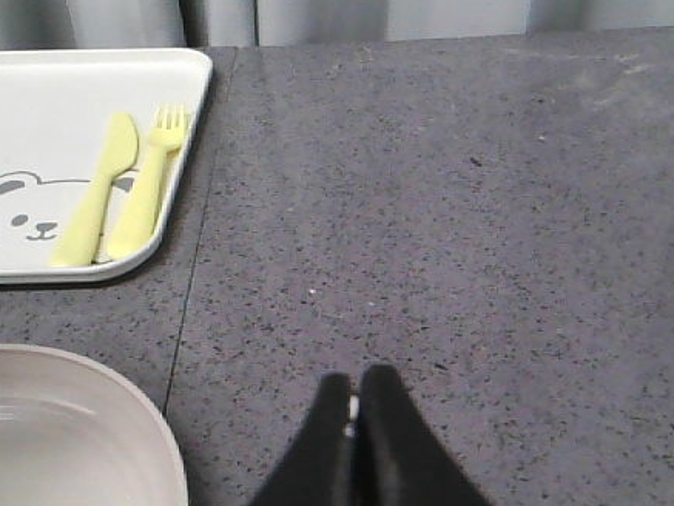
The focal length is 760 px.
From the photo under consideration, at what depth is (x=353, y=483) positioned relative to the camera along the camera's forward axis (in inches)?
3.39

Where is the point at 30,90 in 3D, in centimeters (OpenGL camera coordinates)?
(-23.0, 12.2, -57.4)

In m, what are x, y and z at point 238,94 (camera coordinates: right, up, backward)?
(-0.074, 0.119, -0.567)

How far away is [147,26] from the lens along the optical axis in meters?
0.63

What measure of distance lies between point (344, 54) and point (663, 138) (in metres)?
0.26

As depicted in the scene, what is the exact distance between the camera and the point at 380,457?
3.44 inches

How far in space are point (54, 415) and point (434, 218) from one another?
0.739 ft

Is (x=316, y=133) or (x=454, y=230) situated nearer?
(x=454, y=230)

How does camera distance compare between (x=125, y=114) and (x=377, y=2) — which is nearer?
(x=125, y=114)

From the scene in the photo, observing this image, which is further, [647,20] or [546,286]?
[647,20]

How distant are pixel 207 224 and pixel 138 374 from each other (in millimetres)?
114

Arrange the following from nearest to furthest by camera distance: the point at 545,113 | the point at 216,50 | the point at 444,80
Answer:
1. the point at 545,113
2. the point at 444,80
3. the point at 216,50

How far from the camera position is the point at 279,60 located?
611 millimetres

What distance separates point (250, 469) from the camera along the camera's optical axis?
1.040 feet

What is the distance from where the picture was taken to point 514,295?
389 mm

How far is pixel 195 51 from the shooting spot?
59.1 centimetres

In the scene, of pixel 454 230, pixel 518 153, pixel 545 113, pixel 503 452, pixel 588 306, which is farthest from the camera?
pixel 545 113

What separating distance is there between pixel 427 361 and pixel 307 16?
1.234 ft

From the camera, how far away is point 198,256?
16.62 inches

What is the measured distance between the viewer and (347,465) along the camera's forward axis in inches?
3.43

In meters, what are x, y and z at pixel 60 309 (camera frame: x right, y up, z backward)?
(-0.141, -0.028, -0.395)

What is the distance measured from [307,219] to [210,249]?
0.06 metres

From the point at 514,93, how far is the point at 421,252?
19.8 cm
